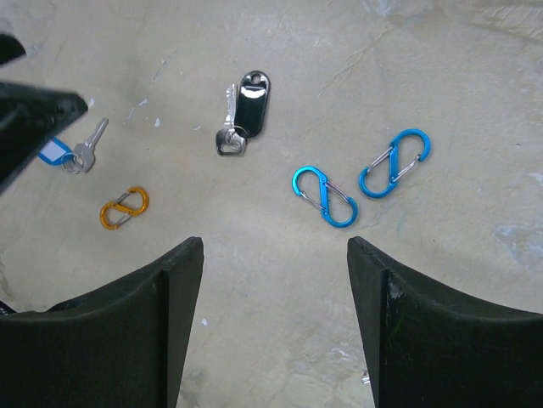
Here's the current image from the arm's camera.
The real-world length of the blue clip at (325, 184) comes to approximately 2 in.
The 3D distance between the blue clip at (325, 184) and the orange S-clip at (115, 204) comes to 7 in.
The image puts the orange S-clip at (115, 204) at a depth of 11 in.
